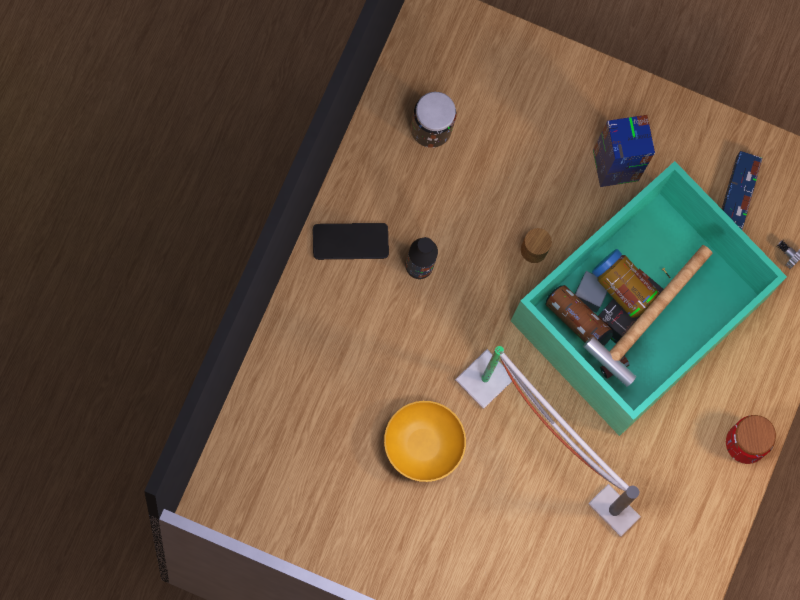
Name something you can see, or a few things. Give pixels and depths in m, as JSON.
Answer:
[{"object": "box", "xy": [741, 187], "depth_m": 4.900}, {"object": "bowl", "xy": [425, 441], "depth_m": 4.781}]

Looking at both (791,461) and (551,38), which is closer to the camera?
(551,38)

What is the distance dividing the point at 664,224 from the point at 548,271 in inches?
9.65

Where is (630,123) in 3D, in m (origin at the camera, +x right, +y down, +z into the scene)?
(0.429, -0.328, 4.750)

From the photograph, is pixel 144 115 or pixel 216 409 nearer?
pixel 216 409

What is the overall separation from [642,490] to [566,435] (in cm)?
23.8

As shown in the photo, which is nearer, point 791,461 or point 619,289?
point 619,289

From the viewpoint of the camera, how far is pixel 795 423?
552.8cm

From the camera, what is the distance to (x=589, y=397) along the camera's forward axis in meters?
4.786

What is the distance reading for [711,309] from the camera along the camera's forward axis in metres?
4.878

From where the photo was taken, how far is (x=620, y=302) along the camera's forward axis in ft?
15.568

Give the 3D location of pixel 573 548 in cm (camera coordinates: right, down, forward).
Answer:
(32.3, 46.3, 475.8)

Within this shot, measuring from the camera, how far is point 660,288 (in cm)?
480.7

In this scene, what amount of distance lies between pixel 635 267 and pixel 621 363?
18.5 cm

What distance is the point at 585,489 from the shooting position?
4.785 metres

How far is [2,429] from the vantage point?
540.9cm

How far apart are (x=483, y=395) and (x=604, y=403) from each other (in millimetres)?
232

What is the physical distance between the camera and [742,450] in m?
4.742
